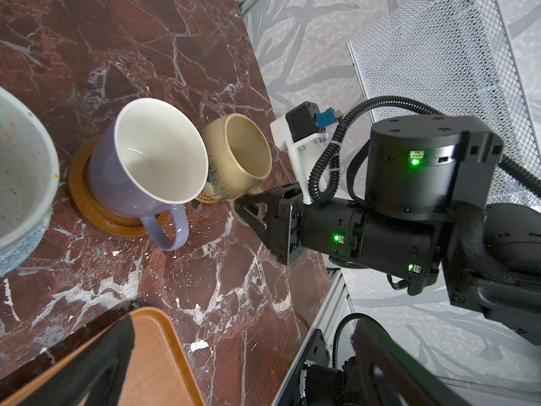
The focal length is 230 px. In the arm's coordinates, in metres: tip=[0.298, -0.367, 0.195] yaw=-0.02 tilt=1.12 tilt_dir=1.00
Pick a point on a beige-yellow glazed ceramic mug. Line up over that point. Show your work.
Beige-yellow glazed ceramic mug: at (227, 174)
Where the gripper would land: (92, 320)
Offset right in the picture ≈ 0.086 m
Offset up in the picture ≈ 0.147 m
Picture right, in the arm's axes = (cos(yaw), sin(yaw)) = (cos(-0.02), sin(-0.02)) = (1.000, -0.020)
Picture up, in the arm's axes = (-sin(yaw), cos(yaw)) = (0.020, 1.000)
Move = offset right · picture right + offset up · picture up = 0.086 · (1.000, -0.020) + 0.147 · (0.020, 1.000) = (0.089, 0.145) m
Target = tip + move = (0.298, -0.367) + (0.089, 0.145) = (0.387, -0.222) m
Distance to move = √(0.089² + 0.145²) = 0.170 m
Lined up already (within 0.02 m)? 0.170 ≥ 0.02, so no
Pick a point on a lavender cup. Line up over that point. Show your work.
Lavender cup: at (125, 174)
Where the gripper would land: (92, 320)
Offset right in the picture ≈ -0.028 m (as if seen from straight overhead; perspective puts the point's pixel right of the landing spot)
Offset up in the picture ≈ 0.093 m
Picture right, in the arm's axes = (cos(yaw), sin(yaw)) = (cos(-0.02), sin(-0.02)) = (1.000, -0.020)
Picture up, in the arm's axes = (-sin(yaw), cos(yaw)) = (0.020, 1.000)
Move = offset right · picture right + offset up · picture up = -0.028 · (1.000, -0.020) + 0.093 · (0.020, 1.000) = (-0.026, 0.094) m
Target = tip + move = (0.298, -0.367) + (-0.026, 0.094) = (0.272, -0.273) m
Distance to move = √((-0.026)² + 0.094²) = 0.098 m
Lined up already (within 0.02 m)? 0.098 ≥ 0.02, so no
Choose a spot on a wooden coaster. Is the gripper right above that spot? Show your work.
Wooden coaster: at (120, 226)
Where the gripper would land: (92, 320)
Offset right in the picture ≈ 0.003 m
Offset up in the picture ≈ 0.081 m
Picture right, in the arm's axes = (cos(yaw), sin(yaw)) = (cos(-0.02), sin(-0.02)) = (1.000, -0.020)
Picture up, in the arm's axes = (-sin(yaw), cos(yaw)) = (0.020, 1.000)
Move = offset right · picture right + offset up · picture up = 0.003 · (1.000, -0.020) + 0.081 · (0.020, 1.000) = (0.005, 0.081) m
Target = tip + move = (0.298, -0.367) + (0.005, 0.081) = (0.303, -0.286) m
Distance to move = √(0.005² + 0.081²) = 0.081 m
Lined up (within 0.02 m)? 0.081 ≥ 0.02, so no
